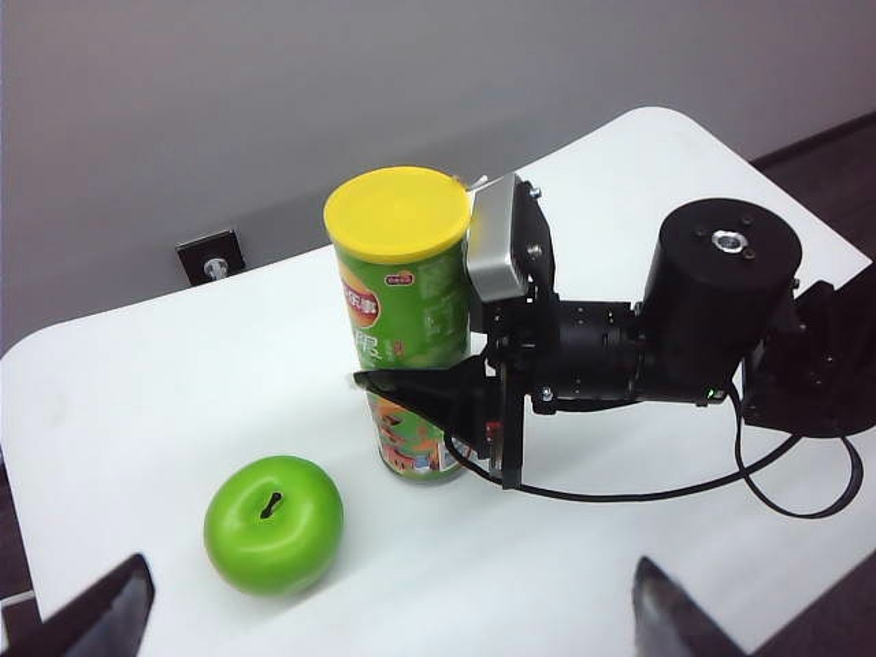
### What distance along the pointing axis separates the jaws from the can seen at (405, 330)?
approx. 0.211 metres

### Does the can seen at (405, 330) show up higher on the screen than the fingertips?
yes

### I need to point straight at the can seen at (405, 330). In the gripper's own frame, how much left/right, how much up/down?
left: 0.015 metres / down: 0.073 metres

